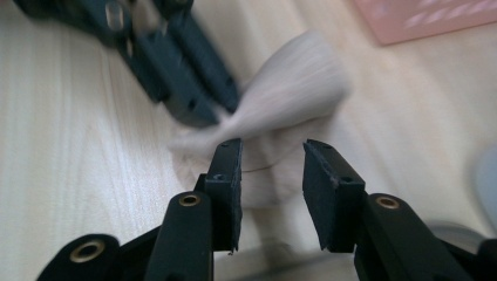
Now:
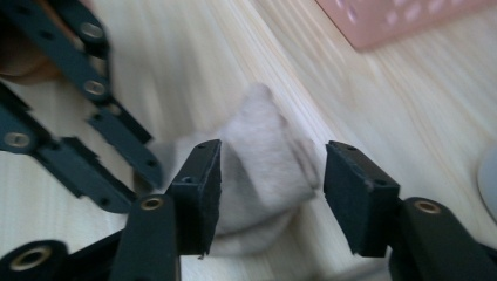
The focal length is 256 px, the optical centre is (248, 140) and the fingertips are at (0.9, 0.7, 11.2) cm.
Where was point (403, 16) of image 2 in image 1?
[427, 20]
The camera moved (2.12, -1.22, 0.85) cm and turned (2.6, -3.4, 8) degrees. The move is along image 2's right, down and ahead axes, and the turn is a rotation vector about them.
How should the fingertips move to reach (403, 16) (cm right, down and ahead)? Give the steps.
In image 1: (427, 20)
Lens distortion: small
Corrected for the turn = (427, 20) rotated by (-2.6, 3.4, -8) degrees = (428, 4)
Shift in x = 428 - 403 = 25 px
Pixels from centre = 428 - 248 = 180 px
Depth = (focal length · move right - pixels from centre · move ahead) / shift = (256 · 2.12 - 180 · 0.85) / 25 = (542.72 - 153) / 25 = 389.72 / 25 = 15.6 cm
Right of the camera ≈ 9.6 cm
Down from the camera ≈ -7.6 cm
Offset = (right, down, depth) - fingertips = (9.6, -7.6, 15.6) - (0.9, 0.7, 11.2) = (8.7, -8.3, 4.4) cm
Is that point where the fingertips would close? no
